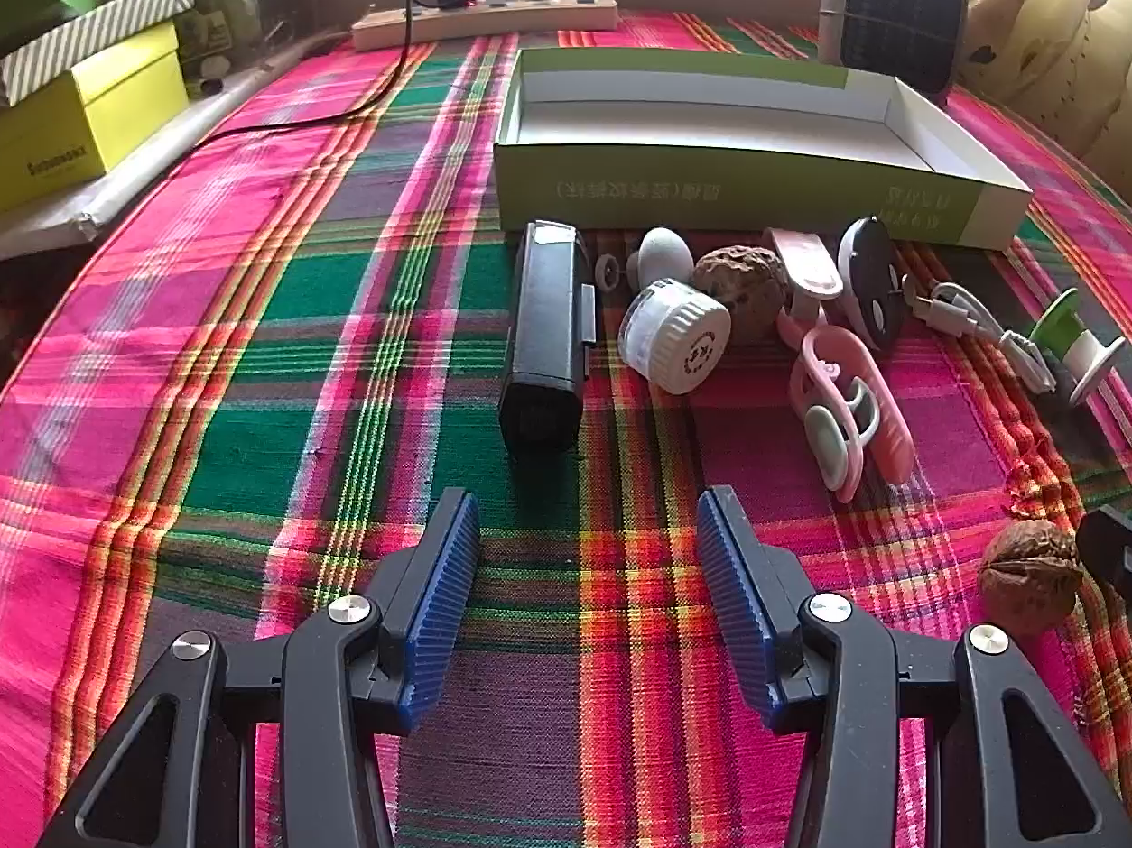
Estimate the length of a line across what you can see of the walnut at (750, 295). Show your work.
True size ≈ 2.7 cm
Edge pixels: (722, 247), (771, 329)
Apparent size = √((771 - 722)² + (329 - 247)²) = 96 px
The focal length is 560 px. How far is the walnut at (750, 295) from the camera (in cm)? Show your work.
Distance from the camera = focal length × true size / apparent size = 560 × 2.7 / 96 = 15.8 cm
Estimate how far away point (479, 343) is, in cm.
16.8
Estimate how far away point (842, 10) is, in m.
0.319
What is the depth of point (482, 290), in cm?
18.5
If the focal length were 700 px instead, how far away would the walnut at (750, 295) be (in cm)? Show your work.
Distance from the camera = focal length × true size / apparent size = 700 × 2.7 / 96 = 19.7 cm
